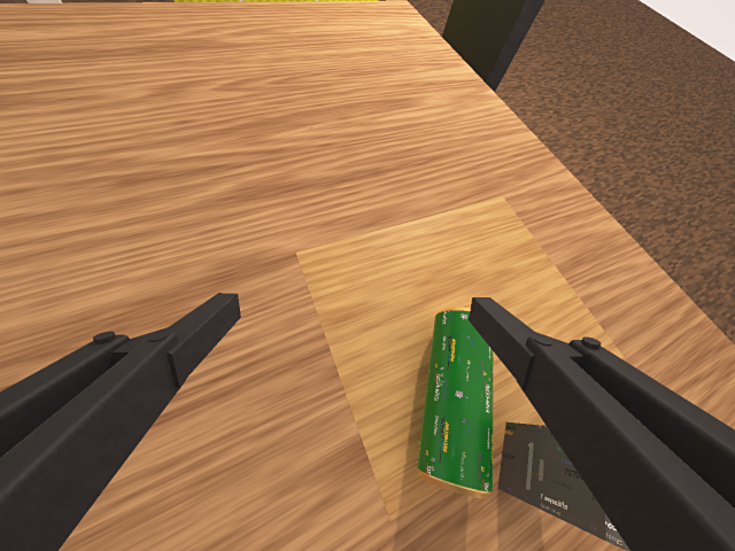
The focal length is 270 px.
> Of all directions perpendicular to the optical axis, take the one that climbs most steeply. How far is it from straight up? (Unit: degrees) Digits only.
63
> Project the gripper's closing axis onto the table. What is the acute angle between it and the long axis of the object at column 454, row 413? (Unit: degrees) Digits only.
77
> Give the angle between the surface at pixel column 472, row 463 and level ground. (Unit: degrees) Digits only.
2
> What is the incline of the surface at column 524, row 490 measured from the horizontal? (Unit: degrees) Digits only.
90
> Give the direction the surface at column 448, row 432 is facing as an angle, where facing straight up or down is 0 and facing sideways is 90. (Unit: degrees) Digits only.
36
